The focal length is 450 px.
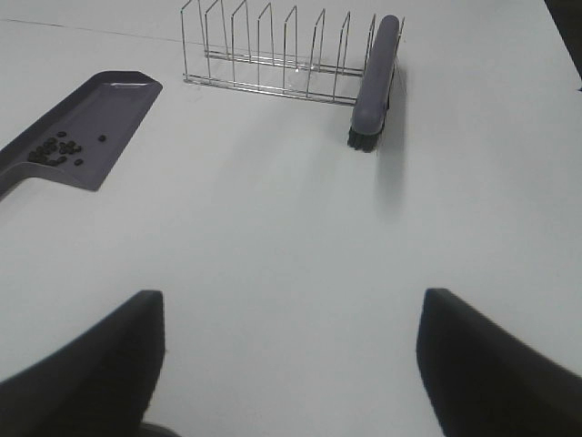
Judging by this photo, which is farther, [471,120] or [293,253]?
[471,120]

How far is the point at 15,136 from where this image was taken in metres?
0.559

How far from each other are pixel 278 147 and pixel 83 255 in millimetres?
254

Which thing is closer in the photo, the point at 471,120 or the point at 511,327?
the point at 511,327

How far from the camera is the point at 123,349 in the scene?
9.2cm

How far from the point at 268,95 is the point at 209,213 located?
24.2 cm

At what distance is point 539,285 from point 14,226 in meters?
0.517

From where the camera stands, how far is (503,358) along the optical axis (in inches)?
3.30

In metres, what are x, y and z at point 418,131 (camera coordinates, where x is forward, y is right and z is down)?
(0.603, 0.169, -0.094)

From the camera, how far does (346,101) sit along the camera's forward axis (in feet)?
2.127

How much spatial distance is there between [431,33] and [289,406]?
691 mm

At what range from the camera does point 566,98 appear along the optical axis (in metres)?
0.671

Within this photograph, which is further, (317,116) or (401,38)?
(401,38)

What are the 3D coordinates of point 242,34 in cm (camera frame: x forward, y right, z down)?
(78.0, -8.3, -28.7)

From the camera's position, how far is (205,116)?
1.999 feet

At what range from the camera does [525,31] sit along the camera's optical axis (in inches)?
32.32

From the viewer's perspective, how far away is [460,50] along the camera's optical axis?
76.5 cm

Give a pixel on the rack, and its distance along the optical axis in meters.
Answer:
(270, 51), 0.742 meters
